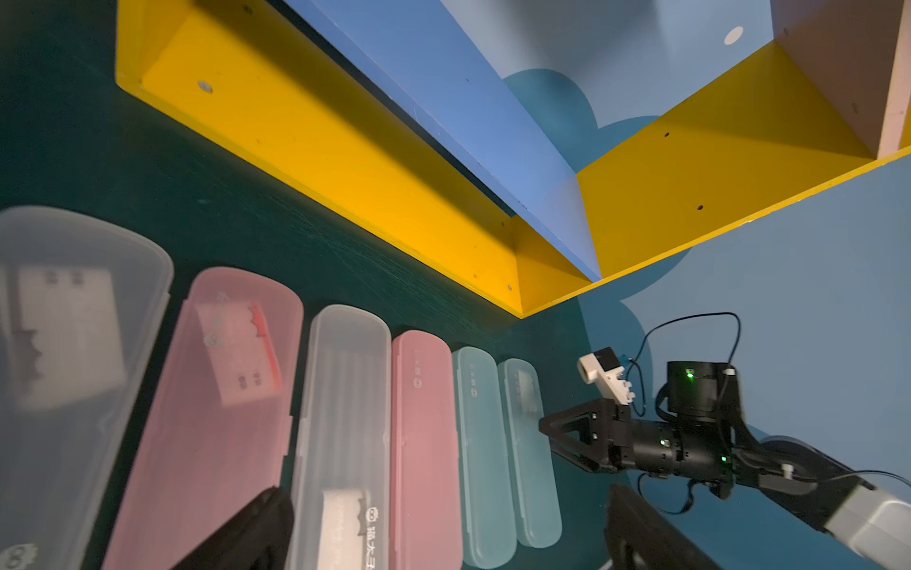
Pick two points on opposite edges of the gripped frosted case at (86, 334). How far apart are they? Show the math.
Physical size ≈ 16.5 cm
Endpoints: (86, 216), (86, 544)
Apparent size = 544 − 216 = 328 px
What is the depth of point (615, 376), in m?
0.409
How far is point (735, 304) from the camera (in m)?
0.619
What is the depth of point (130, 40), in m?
0.209
